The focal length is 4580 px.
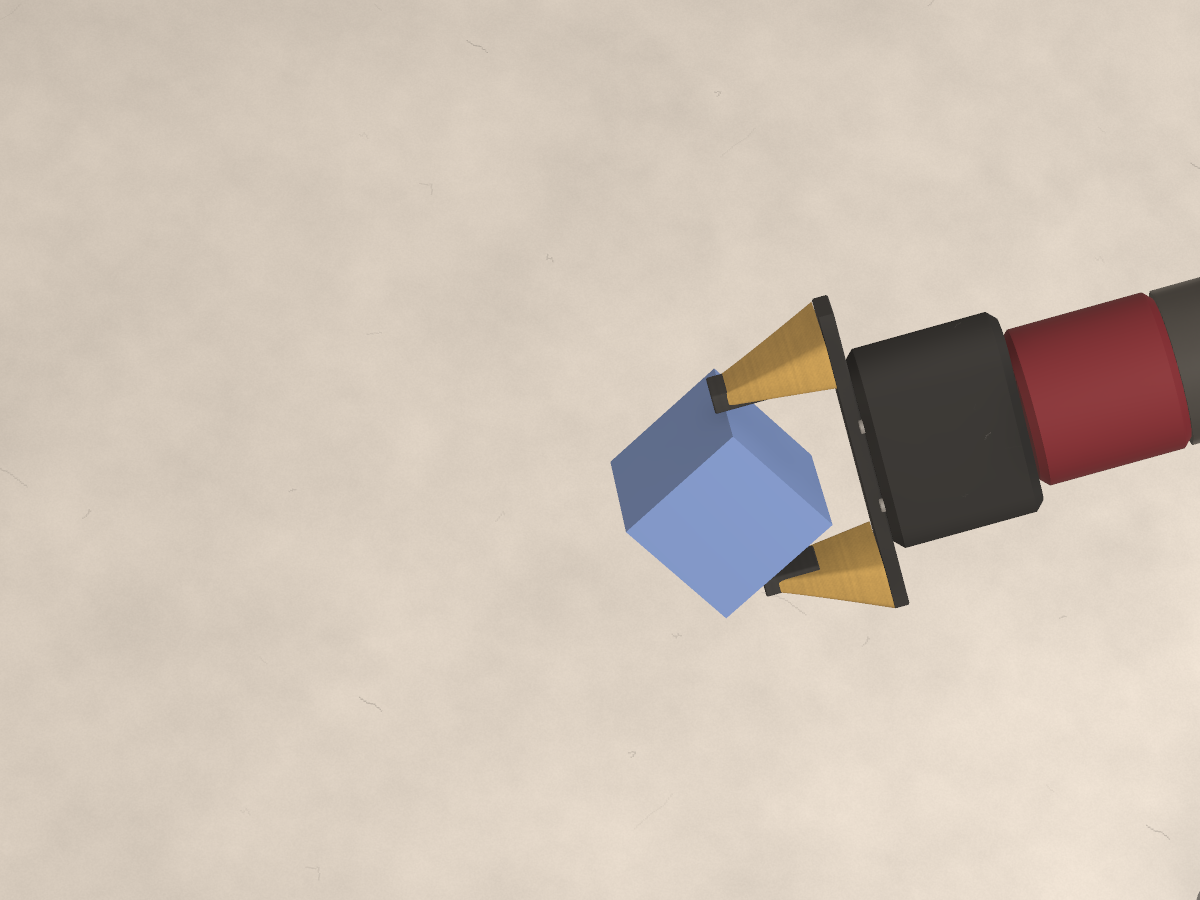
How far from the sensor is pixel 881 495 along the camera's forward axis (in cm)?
167.0

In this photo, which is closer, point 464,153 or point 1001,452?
point 1001,452

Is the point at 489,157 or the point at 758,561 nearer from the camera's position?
the point at 758,561

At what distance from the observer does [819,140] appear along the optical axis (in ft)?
6.301

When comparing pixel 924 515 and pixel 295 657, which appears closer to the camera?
pixel 924 515

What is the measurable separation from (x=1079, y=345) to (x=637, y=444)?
0.167 m

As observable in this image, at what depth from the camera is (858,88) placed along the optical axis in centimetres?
193.6

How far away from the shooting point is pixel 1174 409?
1.640 metres

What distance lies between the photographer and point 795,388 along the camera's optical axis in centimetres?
163.7

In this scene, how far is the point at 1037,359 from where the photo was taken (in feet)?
5.390

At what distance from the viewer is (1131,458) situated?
1.656 metres

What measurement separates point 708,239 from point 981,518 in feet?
0.864

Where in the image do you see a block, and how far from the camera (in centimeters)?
[719,497], 164.1 centimeters

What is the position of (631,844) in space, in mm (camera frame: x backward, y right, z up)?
(-1754, 12, -151)

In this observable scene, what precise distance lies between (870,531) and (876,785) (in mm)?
130

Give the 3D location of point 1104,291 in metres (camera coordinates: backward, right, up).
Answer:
(-1.902, 0.210, 0.066)

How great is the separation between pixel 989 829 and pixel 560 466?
0.738 feet

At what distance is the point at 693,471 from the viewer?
163.6 cm
